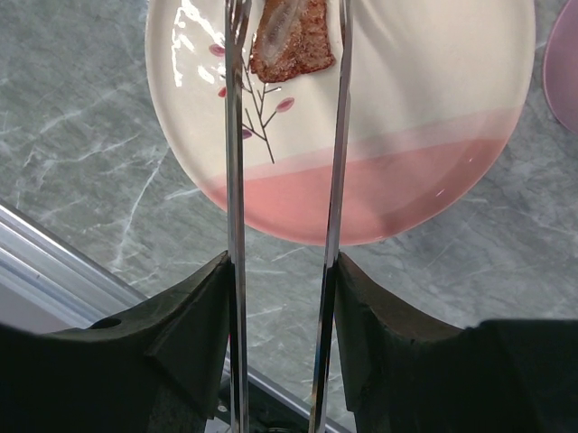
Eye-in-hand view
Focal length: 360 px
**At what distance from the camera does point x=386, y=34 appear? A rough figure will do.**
7 in.

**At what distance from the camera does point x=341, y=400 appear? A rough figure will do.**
14 in.

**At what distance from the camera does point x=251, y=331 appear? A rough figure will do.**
13 in.

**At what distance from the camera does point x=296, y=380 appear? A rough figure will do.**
14 in.

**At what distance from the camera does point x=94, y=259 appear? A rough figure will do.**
12 in.

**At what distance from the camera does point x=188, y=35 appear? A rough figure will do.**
8 in.

